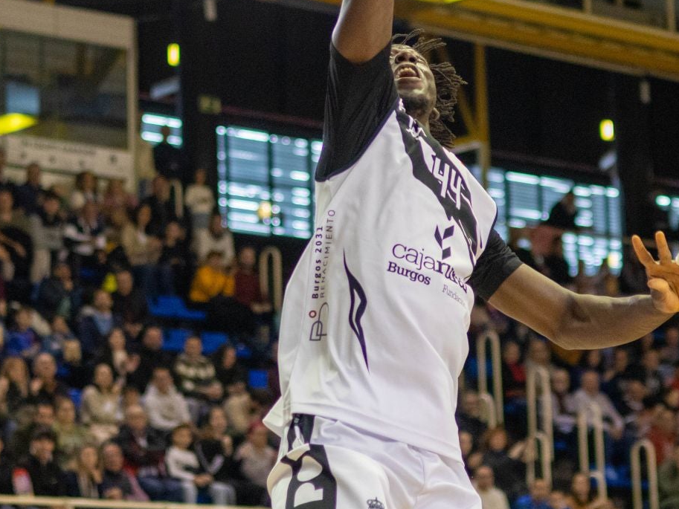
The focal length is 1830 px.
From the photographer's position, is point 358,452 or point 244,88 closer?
point 358,452

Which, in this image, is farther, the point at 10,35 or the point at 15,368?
the point at 10,35

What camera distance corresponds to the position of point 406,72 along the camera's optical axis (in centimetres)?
485

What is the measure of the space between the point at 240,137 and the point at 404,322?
20.9 metres

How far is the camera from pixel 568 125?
27558 millimetres

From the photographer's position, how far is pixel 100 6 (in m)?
23.5

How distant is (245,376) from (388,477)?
14504 mm

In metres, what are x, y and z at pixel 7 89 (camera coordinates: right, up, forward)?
(-4.01, 2.00, 22.22)

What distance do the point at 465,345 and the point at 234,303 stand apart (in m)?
15.4

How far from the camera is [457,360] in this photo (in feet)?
14.9

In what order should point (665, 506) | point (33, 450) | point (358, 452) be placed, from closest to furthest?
point (358, 452) → point (33, 450) → point (665, 506)

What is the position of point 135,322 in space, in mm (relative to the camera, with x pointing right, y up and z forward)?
(-2058, -690, 18608)

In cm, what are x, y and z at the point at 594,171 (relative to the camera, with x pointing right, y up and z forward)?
(388, 127, 2771)

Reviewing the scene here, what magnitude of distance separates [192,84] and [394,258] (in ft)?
65.9

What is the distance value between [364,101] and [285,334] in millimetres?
606

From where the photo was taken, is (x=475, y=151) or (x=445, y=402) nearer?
(x=445, y=402)

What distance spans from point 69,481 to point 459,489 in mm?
11188

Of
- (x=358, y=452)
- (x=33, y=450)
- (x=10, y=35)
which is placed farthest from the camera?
(x=10, y=35)

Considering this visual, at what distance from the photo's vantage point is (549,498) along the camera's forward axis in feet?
56.2

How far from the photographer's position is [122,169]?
75.4 feet

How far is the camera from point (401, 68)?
4.86m

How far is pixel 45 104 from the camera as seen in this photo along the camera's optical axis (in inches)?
885

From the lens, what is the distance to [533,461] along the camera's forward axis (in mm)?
18303
